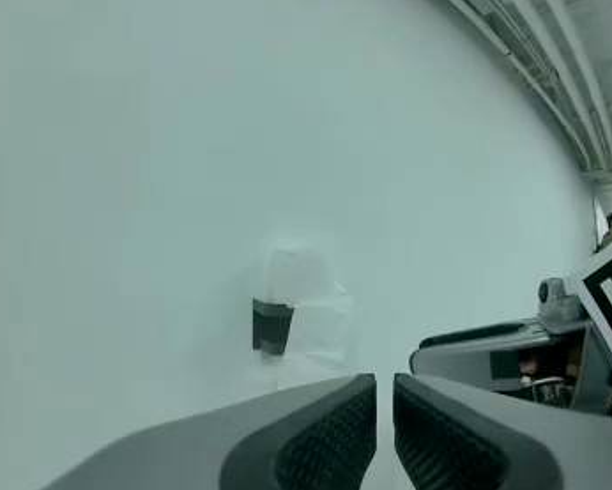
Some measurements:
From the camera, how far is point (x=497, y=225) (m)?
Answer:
0.954
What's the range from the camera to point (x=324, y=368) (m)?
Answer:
0.436
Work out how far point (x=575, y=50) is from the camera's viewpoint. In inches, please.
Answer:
33.8
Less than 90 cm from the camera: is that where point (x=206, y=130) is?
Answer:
yes
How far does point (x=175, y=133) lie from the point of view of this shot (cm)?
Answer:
47.2
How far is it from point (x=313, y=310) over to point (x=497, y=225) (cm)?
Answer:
97.1
